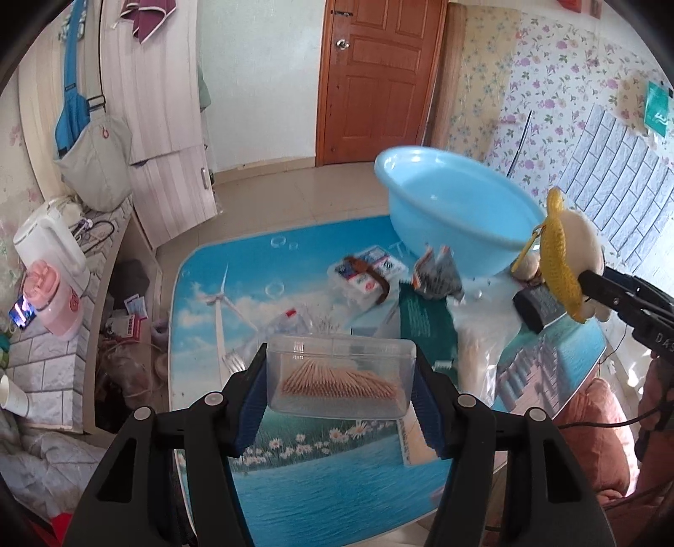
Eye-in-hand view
Q: For this image, determine the depth of the spot at (166, 270). (in millimeters) Roughly is fine. Don't use digits.
A: nine hundred seventy-four millimetres
Q: Which is the more distant of the spot at (147, 327) and the spot at (400, 107)?
A: the spot at (400, 107)
Q: depth from camera for the spot at (258, 378)
(in millimeters) Roughly is fine. Don't use digits.
A: eighty-four millimetres
Q: How much distance separates the camera from the spot at (349, 488)? (in millimeters) Roughly is fine. Don't use digits.
A: one hundred forty-five millimetres
Q: For this image, determine the depth of the spot at (337, 454). (in millimeters) Roughly is fine. Don't use digits.
A: one hundred sixty-four millimetres
Q: Please determine how far apart the spot at (337, 454) and the spot at (427, 95) are. (in millimeters) Roughly is fine. Don't use digits.
A: two thousand one hundred fourteen millimetres
